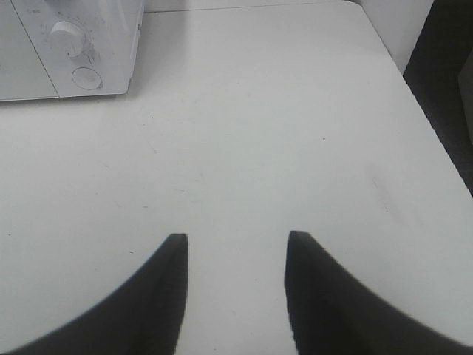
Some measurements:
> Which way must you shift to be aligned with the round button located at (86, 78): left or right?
The answer is left.
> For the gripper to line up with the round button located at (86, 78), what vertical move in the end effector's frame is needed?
Estimate: 0.4 cm up.
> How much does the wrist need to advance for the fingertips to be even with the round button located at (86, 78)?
Something like 39.8 cm.
